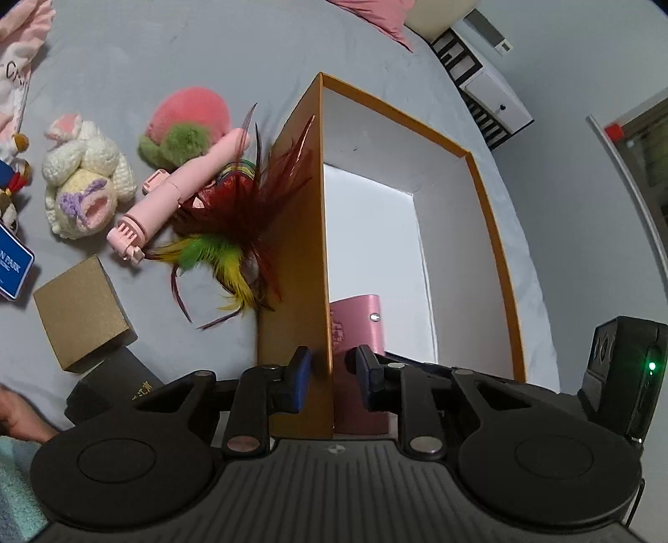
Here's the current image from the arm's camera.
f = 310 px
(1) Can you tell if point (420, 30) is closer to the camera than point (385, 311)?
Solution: no
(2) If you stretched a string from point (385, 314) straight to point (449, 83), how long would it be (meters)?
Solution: 1.013 metres
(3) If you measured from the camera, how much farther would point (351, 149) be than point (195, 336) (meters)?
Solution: 0.111 metres
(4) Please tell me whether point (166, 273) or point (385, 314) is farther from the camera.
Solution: point (385, 314)
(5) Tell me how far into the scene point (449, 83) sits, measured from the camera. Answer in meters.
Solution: 0.915 metres
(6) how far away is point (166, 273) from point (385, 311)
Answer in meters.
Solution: 0.225 metres
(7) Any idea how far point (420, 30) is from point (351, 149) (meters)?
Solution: 1.280 metres
